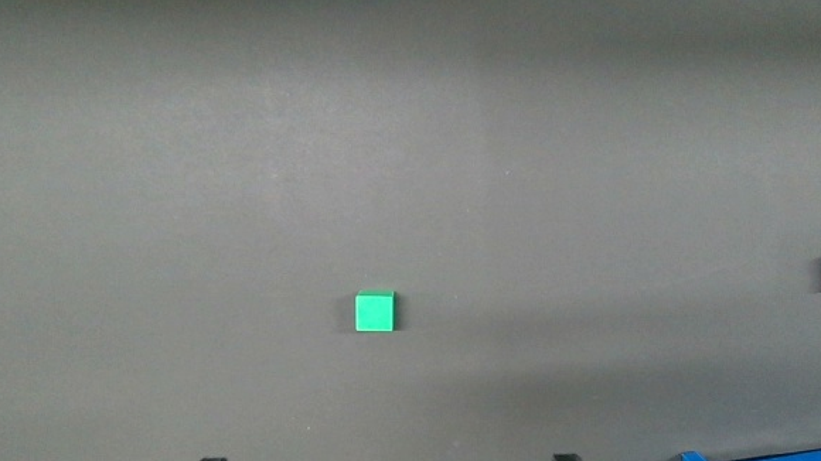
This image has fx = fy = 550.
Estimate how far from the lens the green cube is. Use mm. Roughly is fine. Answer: approximately 552 millimeters
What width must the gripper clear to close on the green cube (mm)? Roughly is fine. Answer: approximately 39 millimeters
